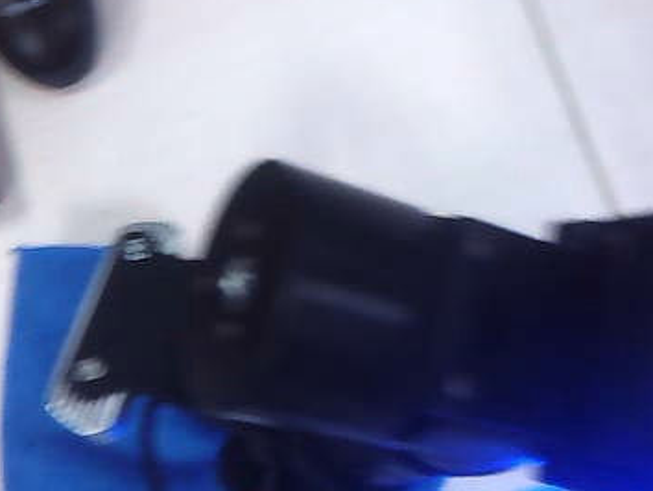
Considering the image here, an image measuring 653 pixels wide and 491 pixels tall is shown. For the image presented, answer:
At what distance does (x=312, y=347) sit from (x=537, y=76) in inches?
10.79

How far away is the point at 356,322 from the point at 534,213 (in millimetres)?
240

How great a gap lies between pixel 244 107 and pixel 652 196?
0.198 meters

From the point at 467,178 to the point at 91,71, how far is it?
19.5 centimetres

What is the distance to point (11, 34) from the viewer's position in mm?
400

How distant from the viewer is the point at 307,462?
0.286m

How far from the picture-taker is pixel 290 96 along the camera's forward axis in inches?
16.29

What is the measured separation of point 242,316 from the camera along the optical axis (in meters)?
0.180

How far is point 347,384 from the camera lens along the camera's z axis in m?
0.175

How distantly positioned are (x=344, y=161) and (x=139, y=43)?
0.121 m

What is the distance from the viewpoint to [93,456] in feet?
1.243

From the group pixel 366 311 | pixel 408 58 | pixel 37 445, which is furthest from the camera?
pixel 408 58

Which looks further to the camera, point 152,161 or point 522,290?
point 152,161

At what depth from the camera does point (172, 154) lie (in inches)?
16.28

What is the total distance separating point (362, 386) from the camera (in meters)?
0.175

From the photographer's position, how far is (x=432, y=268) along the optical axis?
0.588 ft

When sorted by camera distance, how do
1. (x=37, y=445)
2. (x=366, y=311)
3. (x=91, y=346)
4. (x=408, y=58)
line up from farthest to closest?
(x=408, y=58) → (x=37, y=445) → (x=91, y=346) → (x=366, y=311)

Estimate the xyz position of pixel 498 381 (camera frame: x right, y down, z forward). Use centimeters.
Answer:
(3.7, 2.9, 17.8)

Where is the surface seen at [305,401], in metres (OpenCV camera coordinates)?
(-0.005, 0.033, 0.177)

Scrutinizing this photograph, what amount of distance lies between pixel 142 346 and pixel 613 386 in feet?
0.497

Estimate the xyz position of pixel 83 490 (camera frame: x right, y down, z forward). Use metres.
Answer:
(-0.111, 0.112, 0.379)

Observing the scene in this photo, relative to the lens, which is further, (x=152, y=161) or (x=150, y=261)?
(x=152, y=161)

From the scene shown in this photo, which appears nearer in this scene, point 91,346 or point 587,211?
point 91,346
